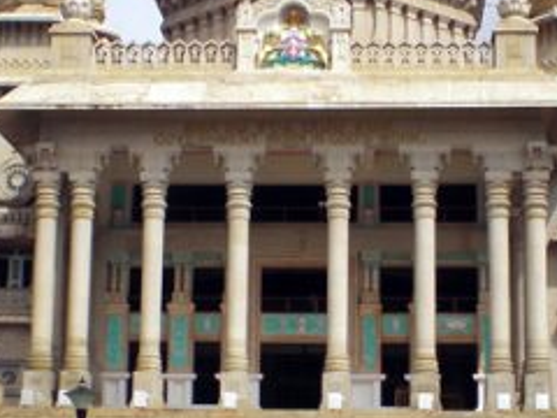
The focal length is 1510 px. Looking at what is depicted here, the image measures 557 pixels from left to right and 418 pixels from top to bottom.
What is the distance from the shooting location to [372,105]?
1481 inches

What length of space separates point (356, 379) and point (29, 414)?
9.33 meters

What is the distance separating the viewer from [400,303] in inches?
1675

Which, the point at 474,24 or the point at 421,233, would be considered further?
the point at 474,24

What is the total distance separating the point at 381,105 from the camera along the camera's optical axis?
1482 inches

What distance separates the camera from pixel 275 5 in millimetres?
40075

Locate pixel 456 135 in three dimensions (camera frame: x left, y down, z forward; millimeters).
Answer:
(-4567, -1881, 38753)

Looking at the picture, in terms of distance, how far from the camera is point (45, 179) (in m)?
39.4

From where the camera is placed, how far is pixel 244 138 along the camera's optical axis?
38908mm

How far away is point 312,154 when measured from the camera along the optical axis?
129ft

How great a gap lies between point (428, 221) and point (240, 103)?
18.5 ft

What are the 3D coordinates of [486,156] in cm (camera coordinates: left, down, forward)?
(-533, -134, 3864)

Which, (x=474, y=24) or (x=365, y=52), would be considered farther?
(x=474, y=24)

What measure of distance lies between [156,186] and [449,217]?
8876 millimetres

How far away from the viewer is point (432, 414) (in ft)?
115

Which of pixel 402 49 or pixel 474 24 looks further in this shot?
pixel 474 24

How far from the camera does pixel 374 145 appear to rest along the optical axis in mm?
38785

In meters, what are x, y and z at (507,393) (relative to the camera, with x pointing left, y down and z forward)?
(-5.64, 4.54, 37.36)

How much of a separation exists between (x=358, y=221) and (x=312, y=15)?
20.7 feet

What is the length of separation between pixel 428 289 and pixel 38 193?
10430 mm

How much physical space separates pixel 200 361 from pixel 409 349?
5.92 meters
